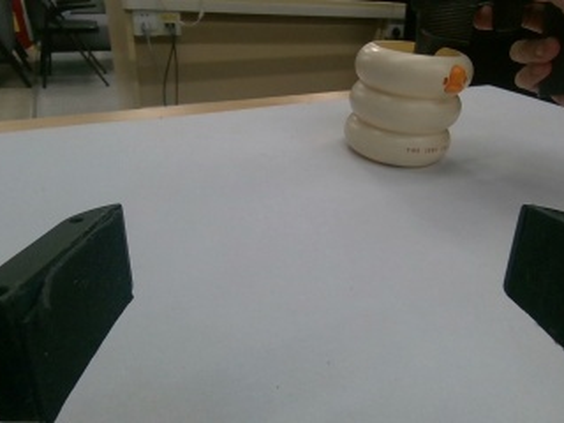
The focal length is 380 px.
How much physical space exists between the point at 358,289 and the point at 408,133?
7.16 inches

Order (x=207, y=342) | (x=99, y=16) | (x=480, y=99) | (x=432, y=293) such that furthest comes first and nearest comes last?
(x=99, y=16) → (x=480, y=99) → (x=432, y=293) → (x=207, y=342)

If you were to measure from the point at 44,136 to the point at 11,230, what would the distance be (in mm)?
158

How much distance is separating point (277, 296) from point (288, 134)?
24.2 cm

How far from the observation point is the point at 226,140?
386mm

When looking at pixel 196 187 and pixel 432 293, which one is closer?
pixel 432 293

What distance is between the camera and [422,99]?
0.33m

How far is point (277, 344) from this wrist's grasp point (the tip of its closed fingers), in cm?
9.3

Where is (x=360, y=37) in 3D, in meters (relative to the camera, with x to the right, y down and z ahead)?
(0.361, -0.800, 1.764)

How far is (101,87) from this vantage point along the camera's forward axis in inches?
112.05

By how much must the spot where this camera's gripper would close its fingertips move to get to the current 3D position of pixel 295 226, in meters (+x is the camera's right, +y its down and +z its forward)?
(0.001, 0.008, 0.153)

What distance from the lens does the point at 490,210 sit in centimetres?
30.5

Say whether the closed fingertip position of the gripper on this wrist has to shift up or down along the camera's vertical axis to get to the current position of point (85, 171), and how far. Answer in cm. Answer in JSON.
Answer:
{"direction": "up", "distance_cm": 3.4}

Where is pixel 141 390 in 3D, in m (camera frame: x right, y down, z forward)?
(-0.058, 0.074, 0.156)

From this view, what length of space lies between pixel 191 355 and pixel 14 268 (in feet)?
0.40

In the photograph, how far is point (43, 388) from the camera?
0.203 ft

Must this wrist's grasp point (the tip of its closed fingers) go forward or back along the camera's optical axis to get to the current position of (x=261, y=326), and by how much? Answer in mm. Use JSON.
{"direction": "forward", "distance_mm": 77}

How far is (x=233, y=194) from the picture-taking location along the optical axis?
0.29 m

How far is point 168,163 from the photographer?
33.2cm

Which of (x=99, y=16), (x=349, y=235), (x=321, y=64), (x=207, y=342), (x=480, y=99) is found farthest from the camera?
(x=99, y=16)

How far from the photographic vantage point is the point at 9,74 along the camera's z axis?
3.06 m

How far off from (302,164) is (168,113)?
23.5 centimetres

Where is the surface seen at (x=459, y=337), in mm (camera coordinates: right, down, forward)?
(88, 63, 191)

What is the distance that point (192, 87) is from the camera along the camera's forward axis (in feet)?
5.20

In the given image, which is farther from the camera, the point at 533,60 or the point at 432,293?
the point at 533,60

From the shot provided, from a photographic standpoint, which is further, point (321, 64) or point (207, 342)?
point (321, 64)

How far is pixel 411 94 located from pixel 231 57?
1414 millimetres
